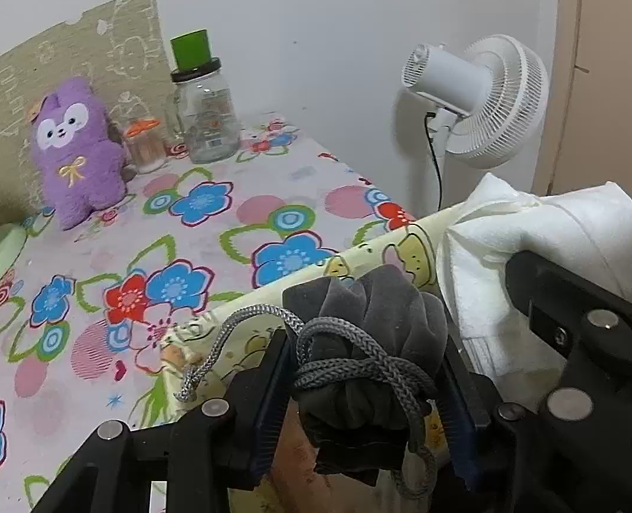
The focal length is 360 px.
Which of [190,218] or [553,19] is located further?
[553,19]

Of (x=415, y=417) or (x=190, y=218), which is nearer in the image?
(x=415, y=417)

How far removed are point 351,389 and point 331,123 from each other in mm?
701

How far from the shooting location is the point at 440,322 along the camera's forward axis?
0.096 m

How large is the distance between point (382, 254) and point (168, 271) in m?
0.240

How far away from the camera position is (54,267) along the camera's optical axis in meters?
0.380

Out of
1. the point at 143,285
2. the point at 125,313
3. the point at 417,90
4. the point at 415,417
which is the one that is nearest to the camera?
the point at 415,417

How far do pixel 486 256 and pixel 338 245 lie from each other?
0.749ft

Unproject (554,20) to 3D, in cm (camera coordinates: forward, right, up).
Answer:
(73.3, 68.4, 70.4)

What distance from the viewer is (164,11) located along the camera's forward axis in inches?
17.76

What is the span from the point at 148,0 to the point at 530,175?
1257mm

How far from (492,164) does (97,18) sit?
0.766 metres

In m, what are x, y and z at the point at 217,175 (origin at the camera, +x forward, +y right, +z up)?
(0.473, -0.135, 0.109)

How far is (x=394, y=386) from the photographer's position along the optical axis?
8.0 cm

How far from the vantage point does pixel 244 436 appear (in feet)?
0.234

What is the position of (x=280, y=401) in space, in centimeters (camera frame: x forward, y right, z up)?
(8.9, -1.0, -3.8)

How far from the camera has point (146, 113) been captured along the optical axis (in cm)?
53.9

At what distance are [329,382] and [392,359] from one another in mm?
17

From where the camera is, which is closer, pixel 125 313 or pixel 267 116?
pixel 125 313

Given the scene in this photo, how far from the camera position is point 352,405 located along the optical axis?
3.21 inches

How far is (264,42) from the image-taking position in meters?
0.558

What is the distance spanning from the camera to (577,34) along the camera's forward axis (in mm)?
690

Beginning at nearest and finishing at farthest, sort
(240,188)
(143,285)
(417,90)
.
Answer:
(143,285) < (240,188) < (417,90)
